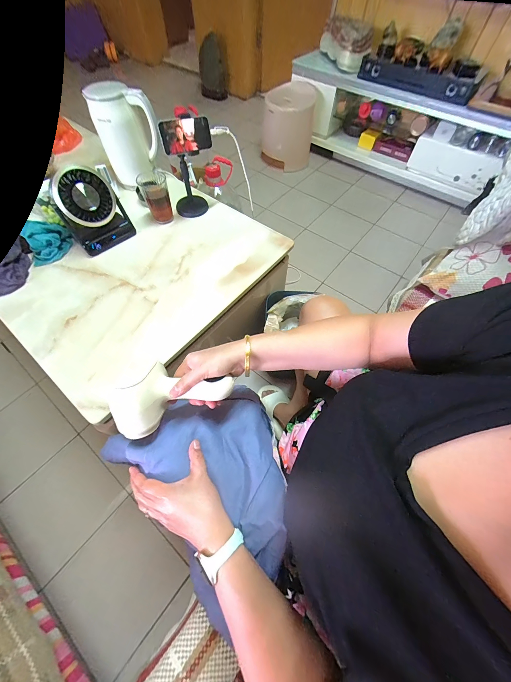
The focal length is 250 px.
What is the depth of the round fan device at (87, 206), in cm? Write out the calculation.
Edges: (66, 167), (111, 248)
Real span ≈ 26.7 cm
Apparent span = √((111 - 66)² + (248 - 167)²) = 93 px
Distance = focal length · real span / apparent span = 250 · 26.7 / 93 = 71.8 cm
